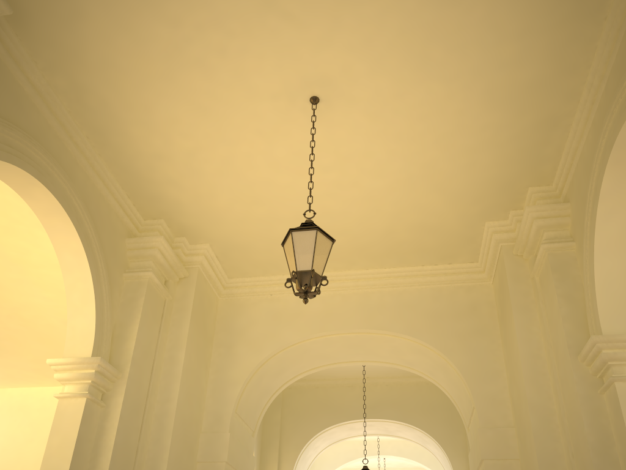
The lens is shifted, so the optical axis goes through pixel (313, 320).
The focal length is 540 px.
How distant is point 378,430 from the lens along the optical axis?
13.1 meters

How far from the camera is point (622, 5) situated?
4.70 metres

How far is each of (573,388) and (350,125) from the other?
380 cm

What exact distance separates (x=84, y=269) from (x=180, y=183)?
1662mm

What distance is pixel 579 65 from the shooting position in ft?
17.5

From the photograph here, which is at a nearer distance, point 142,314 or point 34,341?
point 142,314

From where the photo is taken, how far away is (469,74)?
17.9 feet

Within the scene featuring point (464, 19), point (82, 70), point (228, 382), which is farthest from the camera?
point (228, 382)

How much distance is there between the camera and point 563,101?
5716 millimetres

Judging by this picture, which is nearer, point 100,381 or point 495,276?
point 100,381

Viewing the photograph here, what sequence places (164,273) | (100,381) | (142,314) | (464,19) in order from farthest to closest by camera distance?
(164,273) → (142,314) → (100,381) → (464,19)

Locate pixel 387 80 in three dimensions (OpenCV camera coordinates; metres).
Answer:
(0.77, -2.49, 5.55)

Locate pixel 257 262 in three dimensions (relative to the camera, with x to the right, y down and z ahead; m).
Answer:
(-0.90, -0.92, 8.58)

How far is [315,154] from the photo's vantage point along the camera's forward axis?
649 centimetres

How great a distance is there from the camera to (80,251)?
20.7 ft

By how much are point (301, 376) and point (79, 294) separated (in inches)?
170

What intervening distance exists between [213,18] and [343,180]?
8.17ft

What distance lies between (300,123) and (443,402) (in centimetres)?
801

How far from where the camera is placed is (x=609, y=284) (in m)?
5.53

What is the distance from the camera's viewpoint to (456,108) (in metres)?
5.83

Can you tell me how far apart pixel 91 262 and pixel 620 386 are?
5939 mm

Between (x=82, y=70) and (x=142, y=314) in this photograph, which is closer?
(x=82, y=70)

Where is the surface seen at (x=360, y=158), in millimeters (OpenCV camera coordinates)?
(584, -1974, 6519)
